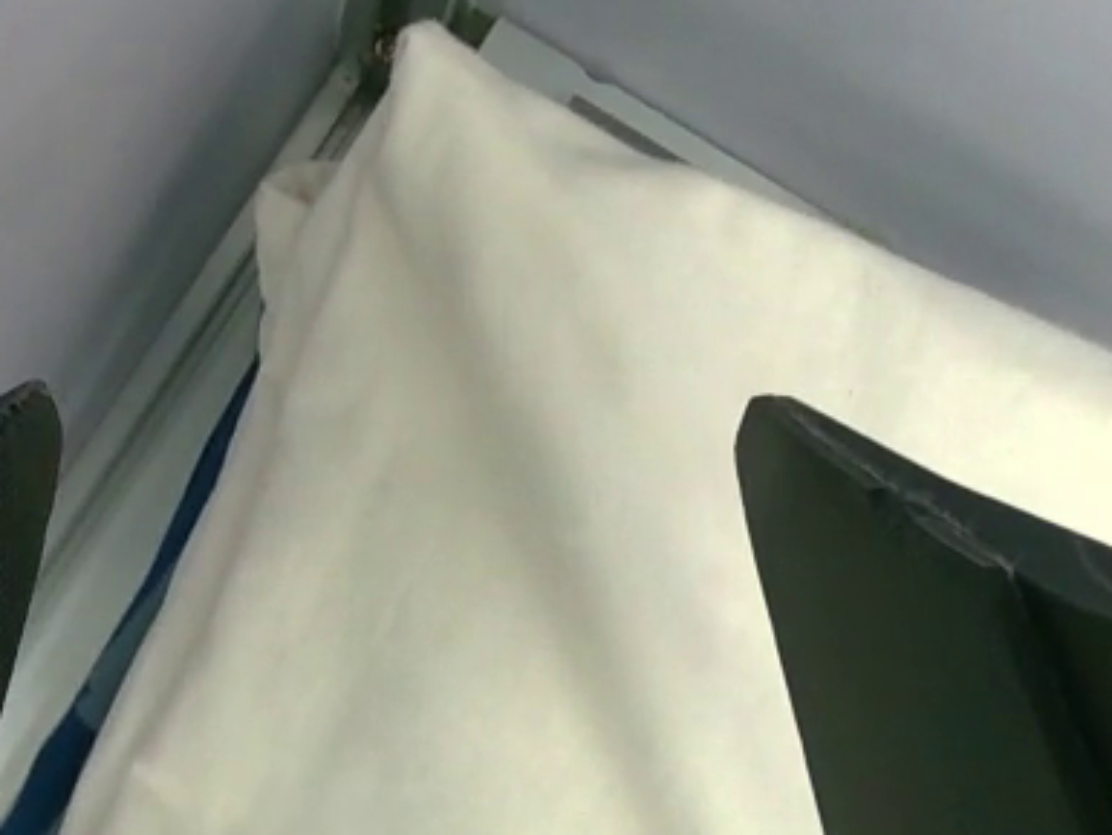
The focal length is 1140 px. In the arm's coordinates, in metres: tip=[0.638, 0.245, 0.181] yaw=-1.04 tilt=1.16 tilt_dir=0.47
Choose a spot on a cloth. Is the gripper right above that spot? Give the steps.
Cloth: pixel (454, 709)
Going straight down, the gripper lands at: (357, 486)
Gap right in the image ≈ 0.020 m
Gap up in the image ≈ -0.043 m
Image right, in the arm's axes = (cos(yaw), sin(yaw)) = (cos(-1.04), sin(-1.04)) = (0.506, -0.862)
Image up, in the arm's axes = (-sin(yaw), cos(yaw)) = (0.862, 0.506)
Move = gap right × image right + gap up × image up = 0.020 × (0.506, -0.862) + (-0.043) × (0.862, 0.506) = (-0.027, -0.039) m
New position = tip + move = (0.638, 0.245) + (-0.027, -0.039) = (0.611, 0.206) m
Length of the move = √((-0.027)² + (-0.039)²) = 0.047 m
Lined up (within 0.02 m)? 0.047 ≥ 0.02, so no
